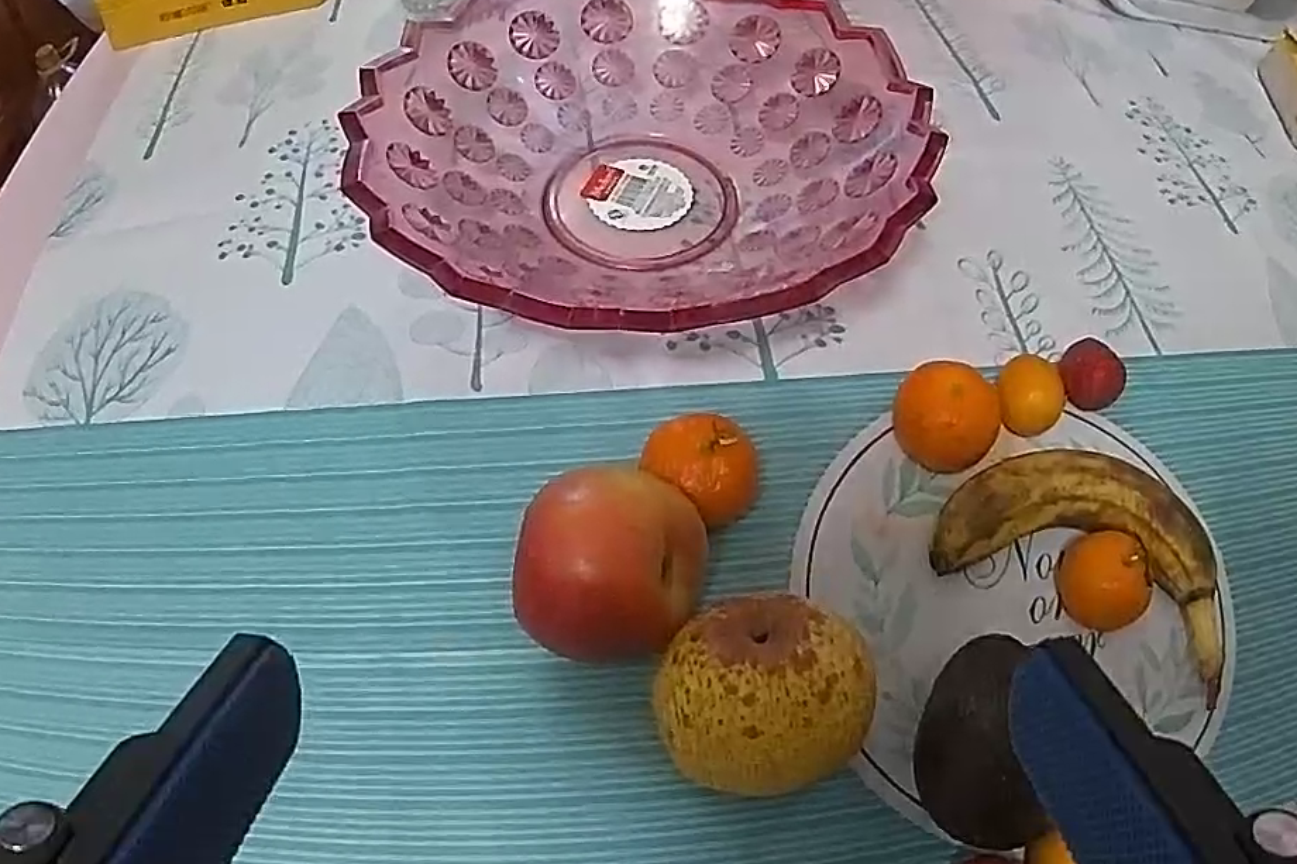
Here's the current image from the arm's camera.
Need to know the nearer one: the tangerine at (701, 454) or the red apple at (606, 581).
the red apple

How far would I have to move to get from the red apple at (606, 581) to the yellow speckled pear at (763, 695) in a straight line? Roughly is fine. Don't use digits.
six centimetres

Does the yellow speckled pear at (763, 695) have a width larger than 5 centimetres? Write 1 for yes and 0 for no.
1

